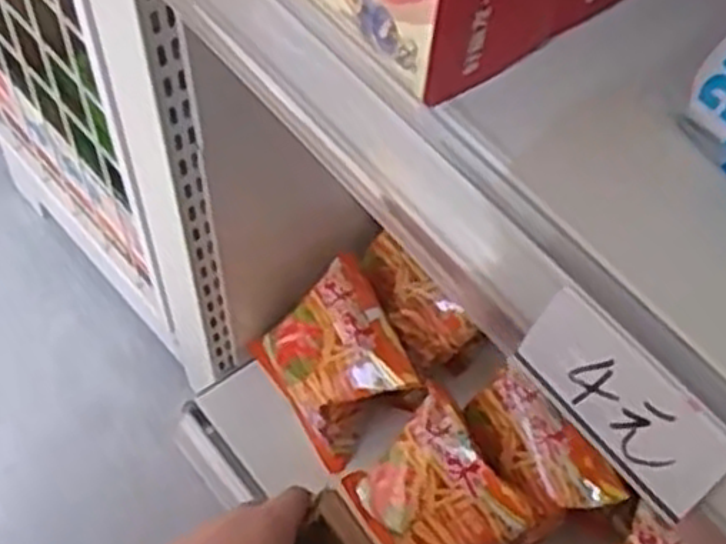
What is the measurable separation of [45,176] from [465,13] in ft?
2.467

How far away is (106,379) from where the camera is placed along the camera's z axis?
1012mm

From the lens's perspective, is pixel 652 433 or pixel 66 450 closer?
pixel 652 433

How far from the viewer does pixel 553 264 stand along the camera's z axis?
0.320 metres

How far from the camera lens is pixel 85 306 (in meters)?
1.052

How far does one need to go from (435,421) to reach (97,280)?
0.492 metres

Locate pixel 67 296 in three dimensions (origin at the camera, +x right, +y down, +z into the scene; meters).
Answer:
(-0.319, 0.026, 1.056)

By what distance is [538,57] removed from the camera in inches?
14.66

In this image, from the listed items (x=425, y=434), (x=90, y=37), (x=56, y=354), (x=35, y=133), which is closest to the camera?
(x=90, y=37)

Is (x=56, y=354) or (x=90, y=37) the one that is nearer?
(x=90, y=37)

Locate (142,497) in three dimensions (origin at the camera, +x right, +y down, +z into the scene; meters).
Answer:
(-0.217, 0.222, 0.957)

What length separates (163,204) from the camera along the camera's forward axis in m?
0.795

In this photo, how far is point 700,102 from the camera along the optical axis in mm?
330

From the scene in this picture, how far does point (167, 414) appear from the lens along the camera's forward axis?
3.236ft

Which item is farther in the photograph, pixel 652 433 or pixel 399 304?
pixel 399 304

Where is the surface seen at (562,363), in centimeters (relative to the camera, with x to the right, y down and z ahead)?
(6.7, 3.1, 32.2)

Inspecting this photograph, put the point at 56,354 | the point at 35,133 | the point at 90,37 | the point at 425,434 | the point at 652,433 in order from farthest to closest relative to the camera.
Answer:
the point at 56,354, the point at 35,133, the point at 425,434, the point at 90,37, the point at 652,433

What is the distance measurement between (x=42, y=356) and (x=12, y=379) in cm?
3.7

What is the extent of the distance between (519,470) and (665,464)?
42.6cm

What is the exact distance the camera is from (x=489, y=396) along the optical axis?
74.7cm

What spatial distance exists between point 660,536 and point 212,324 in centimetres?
39.4

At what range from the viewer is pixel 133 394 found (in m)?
0.997
